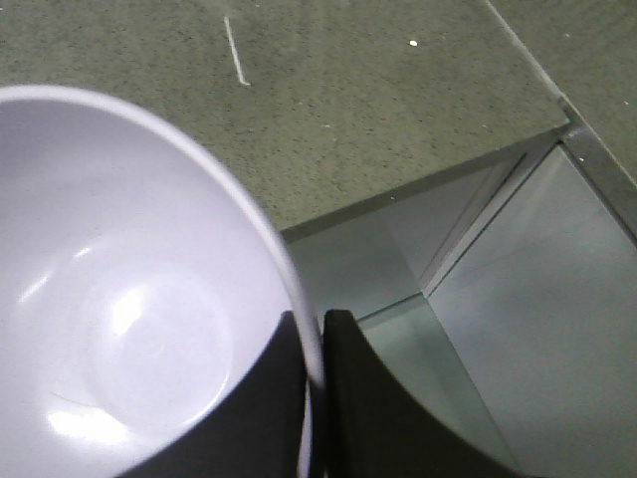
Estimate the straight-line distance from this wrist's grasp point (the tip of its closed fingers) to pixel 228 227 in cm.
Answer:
4.6

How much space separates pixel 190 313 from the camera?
0.524 feet

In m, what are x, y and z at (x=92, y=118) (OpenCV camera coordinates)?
(-0.059, -0.028, 0.130)

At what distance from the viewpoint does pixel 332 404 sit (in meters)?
0.089

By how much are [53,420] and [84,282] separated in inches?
1.71

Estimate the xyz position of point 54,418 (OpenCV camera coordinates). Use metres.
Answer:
(-0.083, 0.061, 0.156)

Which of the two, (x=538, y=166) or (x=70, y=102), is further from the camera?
(x=538, y=166)

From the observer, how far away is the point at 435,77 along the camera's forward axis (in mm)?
510

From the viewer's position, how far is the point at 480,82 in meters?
0.507

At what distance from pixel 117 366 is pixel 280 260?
0.086 metres

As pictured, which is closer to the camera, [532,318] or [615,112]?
[615,112]

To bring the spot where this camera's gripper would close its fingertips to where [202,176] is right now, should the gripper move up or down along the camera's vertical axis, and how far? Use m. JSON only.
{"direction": "up", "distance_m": 0.043}

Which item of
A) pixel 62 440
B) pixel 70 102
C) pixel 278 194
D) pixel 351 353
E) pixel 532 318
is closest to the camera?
pixel 351 353

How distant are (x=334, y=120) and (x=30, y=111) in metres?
0.376

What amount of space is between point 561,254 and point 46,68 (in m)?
0.624

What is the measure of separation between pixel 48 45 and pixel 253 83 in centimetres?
22.5

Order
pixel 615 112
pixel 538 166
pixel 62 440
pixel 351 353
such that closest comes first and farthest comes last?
pixel 351 353
pixel 62 440
pixel 615 112
pixel 538 166

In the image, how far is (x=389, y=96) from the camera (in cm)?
50.0

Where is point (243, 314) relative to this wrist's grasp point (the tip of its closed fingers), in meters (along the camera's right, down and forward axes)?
(-0.023, -0.002, 0.032)

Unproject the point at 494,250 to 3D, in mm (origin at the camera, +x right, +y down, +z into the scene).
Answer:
(277, 43, 785)

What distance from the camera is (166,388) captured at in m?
0.158

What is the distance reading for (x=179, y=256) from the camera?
159mm

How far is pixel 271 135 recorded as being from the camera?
0.479 meters

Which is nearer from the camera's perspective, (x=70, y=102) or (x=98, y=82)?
(x=70, y=102)

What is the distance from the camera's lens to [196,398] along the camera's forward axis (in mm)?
157

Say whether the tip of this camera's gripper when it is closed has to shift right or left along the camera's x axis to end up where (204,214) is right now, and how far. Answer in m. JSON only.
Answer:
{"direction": "left", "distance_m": 0.034}

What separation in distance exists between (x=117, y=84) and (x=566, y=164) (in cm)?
48.4
